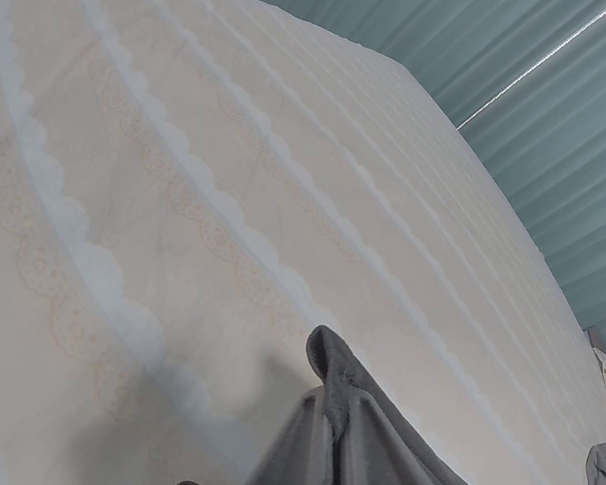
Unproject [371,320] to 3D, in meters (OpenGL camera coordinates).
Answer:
(0.046, -0.053, -0.189)

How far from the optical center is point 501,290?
38.3 centimetres

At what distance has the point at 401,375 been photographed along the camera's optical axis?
17.8cm

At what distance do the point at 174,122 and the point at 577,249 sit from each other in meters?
1.640

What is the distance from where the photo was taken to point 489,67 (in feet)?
3.325

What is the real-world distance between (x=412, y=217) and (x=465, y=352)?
153 mm

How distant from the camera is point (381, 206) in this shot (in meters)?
0.275

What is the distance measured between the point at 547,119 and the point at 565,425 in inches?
48.10

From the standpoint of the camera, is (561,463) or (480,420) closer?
(480,420)

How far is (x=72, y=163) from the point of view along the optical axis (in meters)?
0.122

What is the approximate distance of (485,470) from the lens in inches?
6.80

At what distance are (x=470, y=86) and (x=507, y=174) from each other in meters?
0.444

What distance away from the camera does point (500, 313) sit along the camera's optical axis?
1.103 ft

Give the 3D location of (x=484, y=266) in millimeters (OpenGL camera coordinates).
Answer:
(267, -35, -382)

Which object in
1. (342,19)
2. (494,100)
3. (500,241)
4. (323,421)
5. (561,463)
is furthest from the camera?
(342,19)

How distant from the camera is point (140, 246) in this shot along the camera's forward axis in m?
0.126

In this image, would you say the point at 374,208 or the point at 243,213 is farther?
the point at 374,208

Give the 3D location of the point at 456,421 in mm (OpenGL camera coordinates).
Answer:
(116, -140, -184)

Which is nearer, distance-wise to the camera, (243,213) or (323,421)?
(323,421)

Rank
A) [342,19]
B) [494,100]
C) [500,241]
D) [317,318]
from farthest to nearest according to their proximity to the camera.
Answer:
[342,19], [494,100], [500,241], [317,318]

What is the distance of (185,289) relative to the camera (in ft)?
0.426

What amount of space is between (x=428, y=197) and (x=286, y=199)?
24.8cm

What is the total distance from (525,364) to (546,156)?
116.7 centimetres
